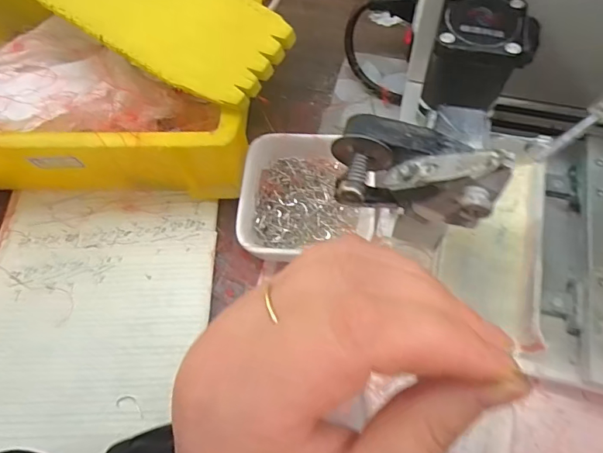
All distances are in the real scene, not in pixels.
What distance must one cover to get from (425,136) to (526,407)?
0.563 feet

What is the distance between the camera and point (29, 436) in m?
0.253

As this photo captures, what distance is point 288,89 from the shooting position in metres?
0.336

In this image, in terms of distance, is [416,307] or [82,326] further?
[82,326]

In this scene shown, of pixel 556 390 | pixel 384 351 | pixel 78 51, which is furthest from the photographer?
pixel 78 51

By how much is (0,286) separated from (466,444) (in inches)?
11.23

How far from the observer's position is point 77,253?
11.66 inches

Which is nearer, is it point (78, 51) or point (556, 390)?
point (556, 390)

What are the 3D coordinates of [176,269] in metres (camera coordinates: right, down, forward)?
(-0.080, 0.026, 0.290)

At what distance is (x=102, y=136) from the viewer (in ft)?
0.792

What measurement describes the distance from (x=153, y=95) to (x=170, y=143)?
0.095 m

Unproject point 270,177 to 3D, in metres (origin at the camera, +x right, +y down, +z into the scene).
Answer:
(-0.021, -0.034, 0.295)

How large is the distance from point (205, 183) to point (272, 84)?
0.099 m

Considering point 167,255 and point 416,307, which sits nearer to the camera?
point 416,307

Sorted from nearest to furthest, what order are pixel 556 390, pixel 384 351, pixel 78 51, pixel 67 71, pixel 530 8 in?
pixel 384 351
pixel 530 8
pixel 556 390
pixel 67 71
pixel 78 51

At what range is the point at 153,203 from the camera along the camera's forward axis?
30.6 cm

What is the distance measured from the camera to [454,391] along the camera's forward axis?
12.0 centimetres

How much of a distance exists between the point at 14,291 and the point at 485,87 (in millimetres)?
303

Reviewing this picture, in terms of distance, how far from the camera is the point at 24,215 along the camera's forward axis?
310mm

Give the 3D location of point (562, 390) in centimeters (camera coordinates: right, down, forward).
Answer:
(14.0, 8.6, 25.1)

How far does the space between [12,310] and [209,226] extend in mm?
127

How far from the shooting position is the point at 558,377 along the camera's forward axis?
0.232m

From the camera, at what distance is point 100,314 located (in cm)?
27.9
